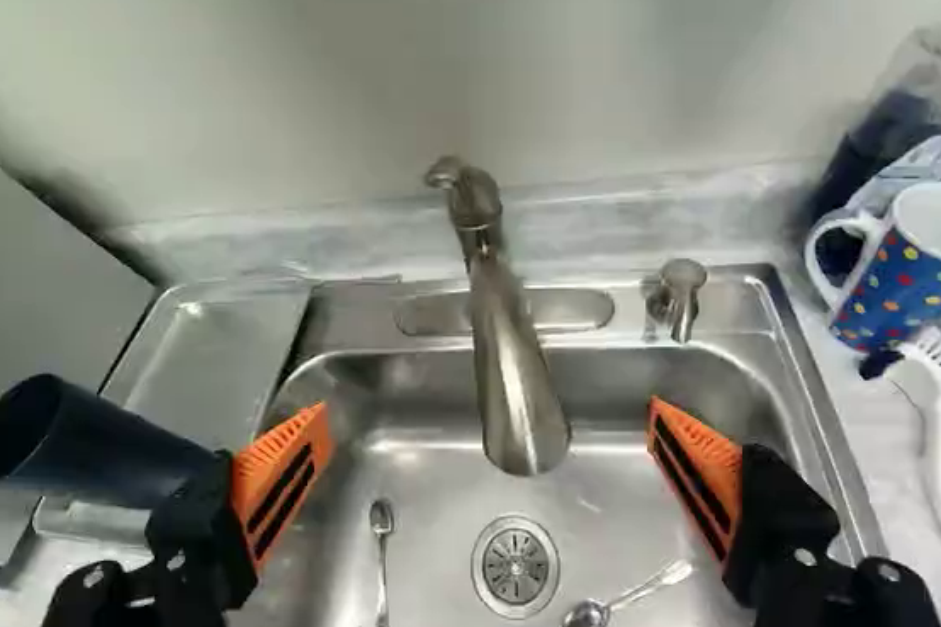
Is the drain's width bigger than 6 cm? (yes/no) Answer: Yes.
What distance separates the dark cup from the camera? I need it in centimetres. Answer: 28.9
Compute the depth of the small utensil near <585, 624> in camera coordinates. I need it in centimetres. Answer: 48.4
